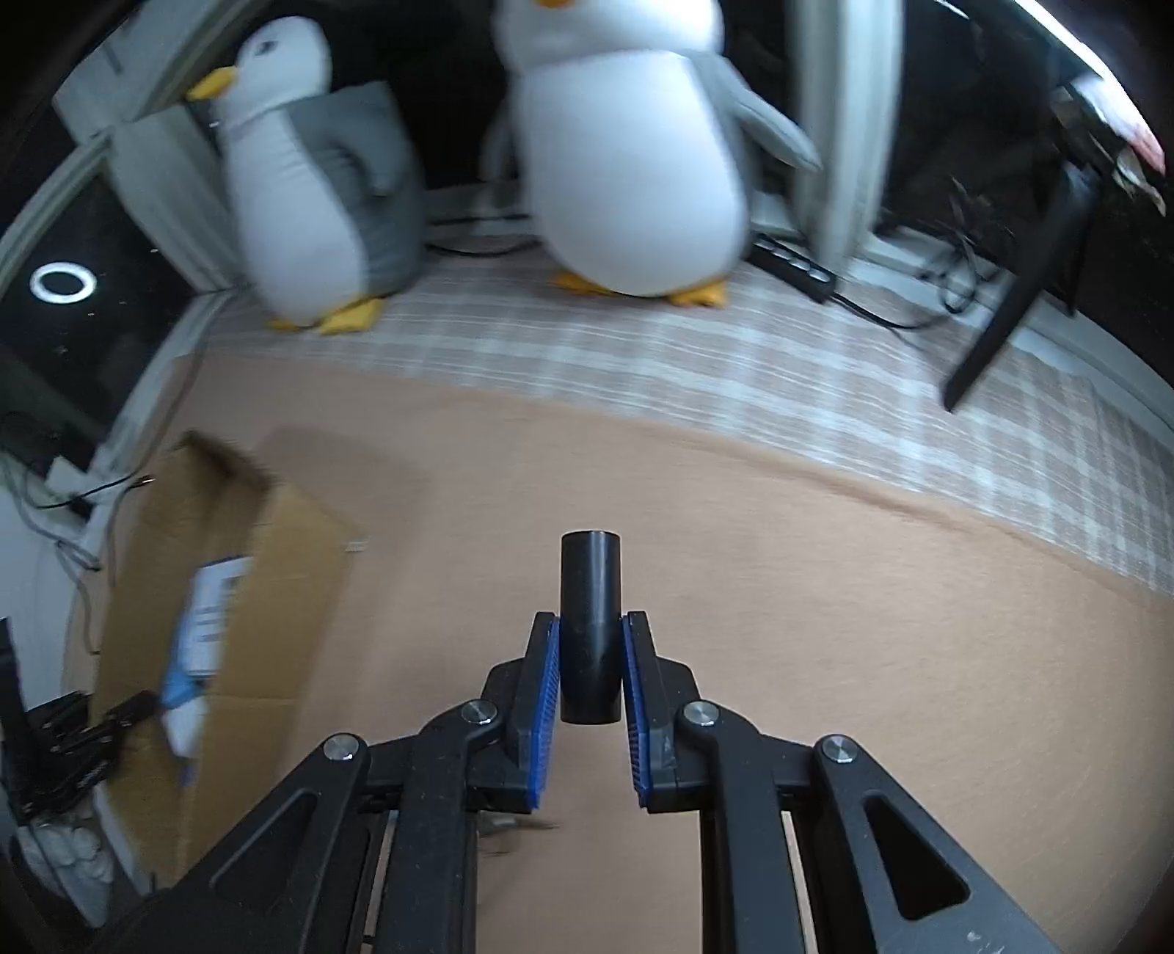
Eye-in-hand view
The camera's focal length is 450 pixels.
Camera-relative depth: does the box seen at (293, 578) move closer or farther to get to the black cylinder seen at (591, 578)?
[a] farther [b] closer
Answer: [b]
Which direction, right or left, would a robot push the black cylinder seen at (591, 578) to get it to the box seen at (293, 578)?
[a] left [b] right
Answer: [a]
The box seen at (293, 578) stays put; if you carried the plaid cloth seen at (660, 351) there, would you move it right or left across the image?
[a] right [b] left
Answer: [b]
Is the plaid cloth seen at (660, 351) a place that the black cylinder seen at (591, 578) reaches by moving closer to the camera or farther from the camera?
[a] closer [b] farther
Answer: [b]
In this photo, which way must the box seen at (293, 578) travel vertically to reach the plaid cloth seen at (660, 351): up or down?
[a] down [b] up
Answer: [b]
